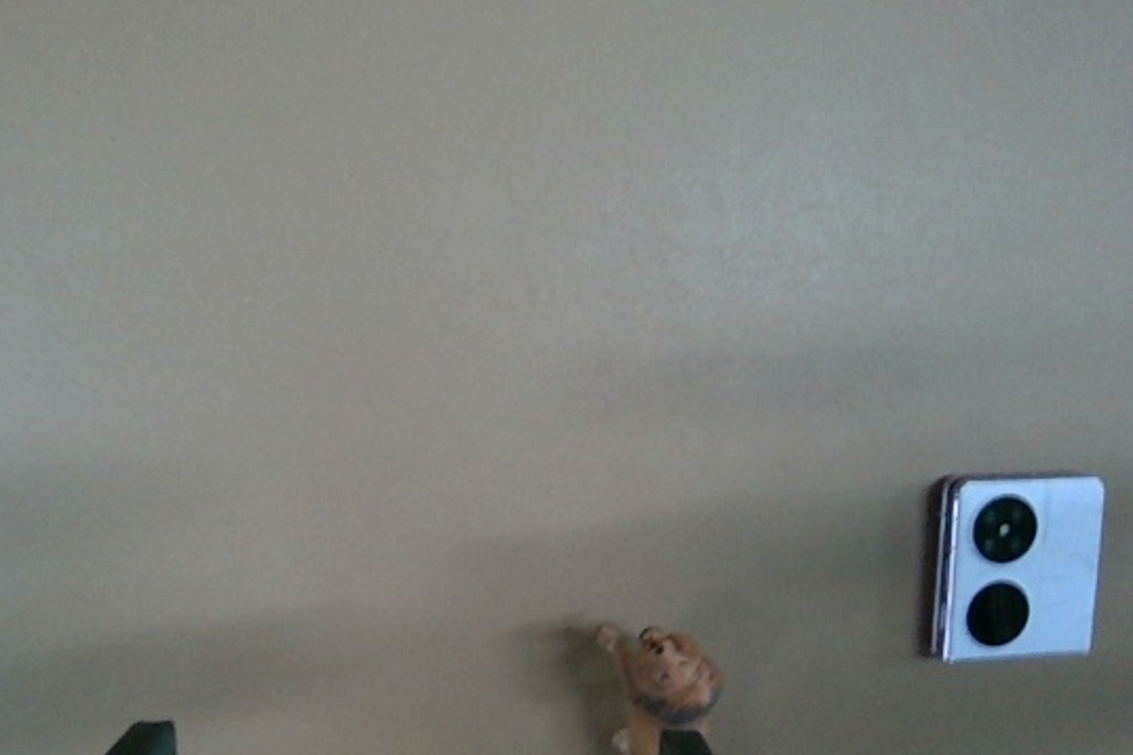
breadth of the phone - 76 millimeters
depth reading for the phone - 364 millimeters
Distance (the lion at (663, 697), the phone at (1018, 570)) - 190 millimeters
